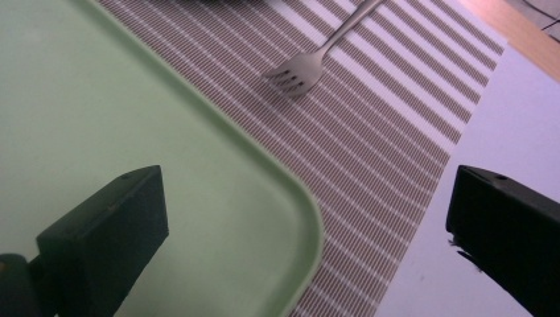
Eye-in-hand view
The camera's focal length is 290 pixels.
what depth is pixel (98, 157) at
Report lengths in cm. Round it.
14 cm
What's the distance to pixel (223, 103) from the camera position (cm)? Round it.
16 cm
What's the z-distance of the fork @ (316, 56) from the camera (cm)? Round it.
19 cm
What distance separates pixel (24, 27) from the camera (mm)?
147 mm
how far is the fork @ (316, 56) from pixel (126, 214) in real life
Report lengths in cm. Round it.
16 cm
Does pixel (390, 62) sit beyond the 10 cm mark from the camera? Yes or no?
yes
